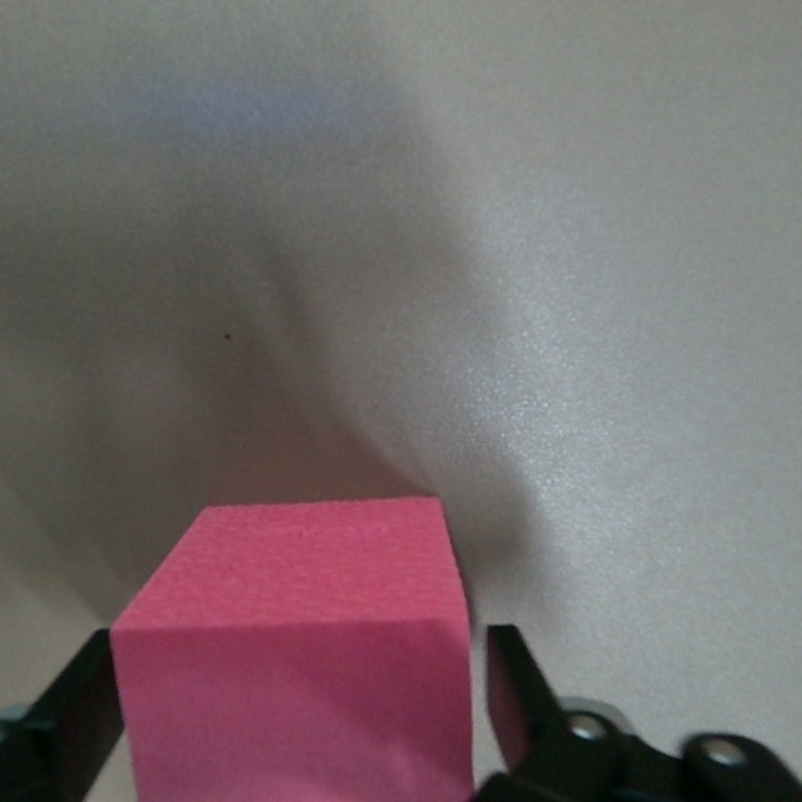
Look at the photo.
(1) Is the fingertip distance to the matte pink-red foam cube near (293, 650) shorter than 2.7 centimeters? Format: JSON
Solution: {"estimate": false}
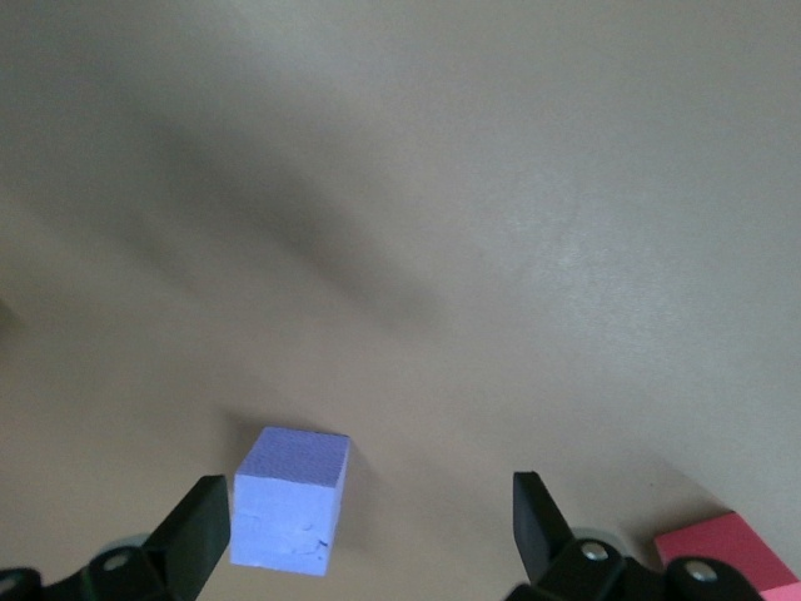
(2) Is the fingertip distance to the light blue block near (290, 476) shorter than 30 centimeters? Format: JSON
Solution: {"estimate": true}
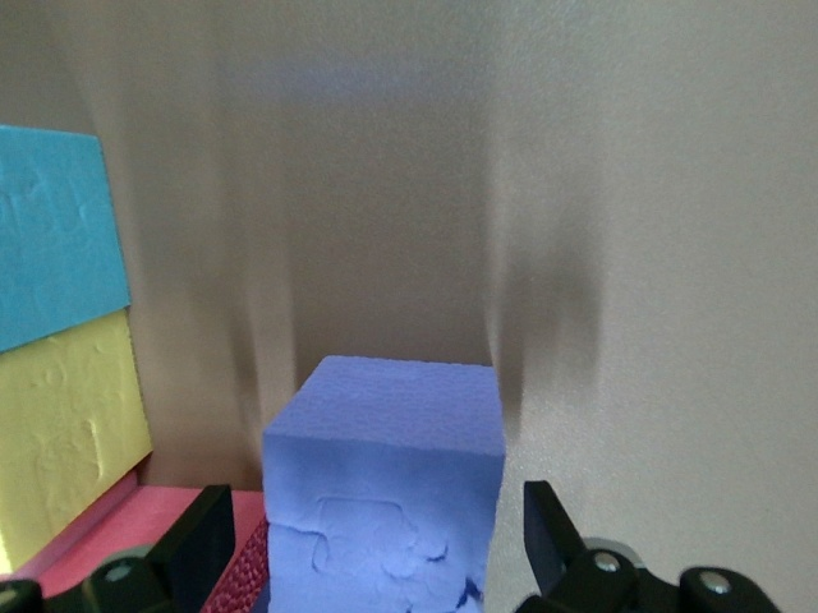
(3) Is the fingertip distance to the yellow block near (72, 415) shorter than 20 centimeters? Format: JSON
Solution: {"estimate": true}
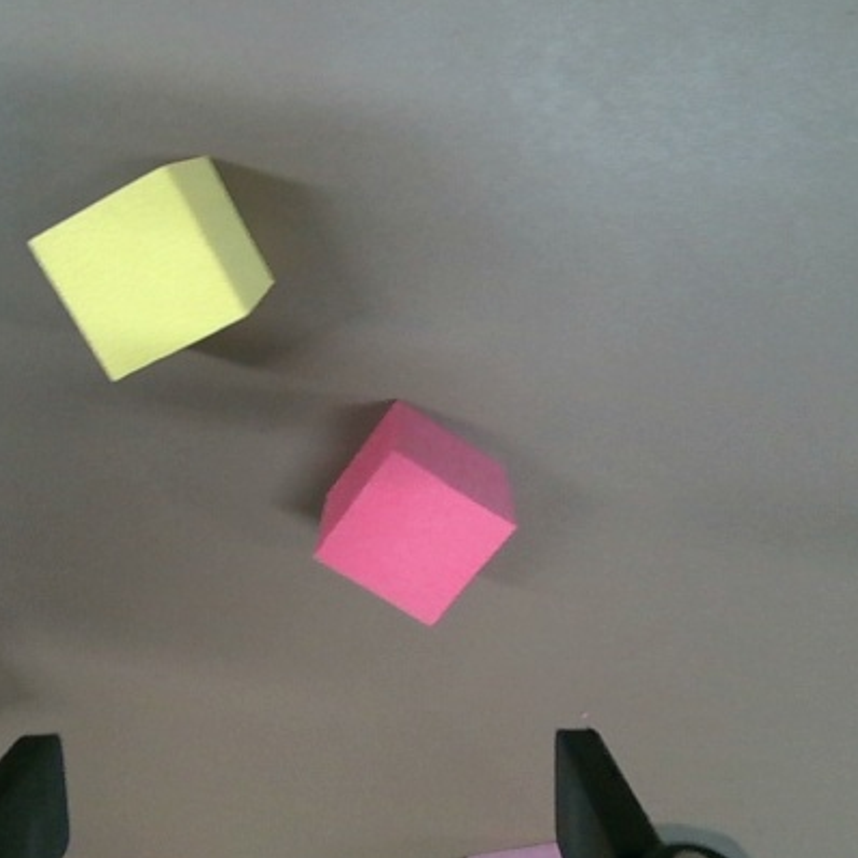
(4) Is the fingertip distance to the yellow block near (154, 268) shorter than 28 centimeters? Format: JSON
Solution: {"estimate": true}
